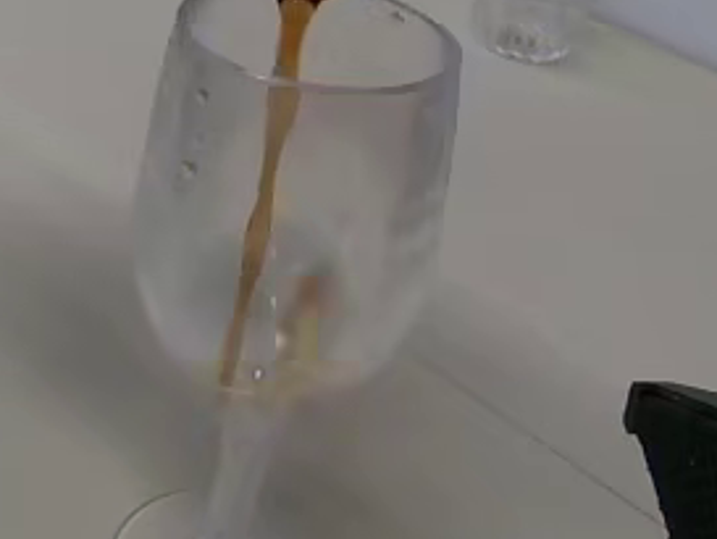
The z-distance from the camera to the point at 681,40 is 782 mm.
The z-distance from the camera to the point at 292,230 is 213 mm.
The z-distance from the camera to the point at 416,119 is 209 mm.
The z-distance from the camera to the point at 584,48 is 762 mm.
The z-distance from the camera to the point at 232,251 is 218 mm.
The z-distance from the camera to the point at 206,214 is 215 mm.
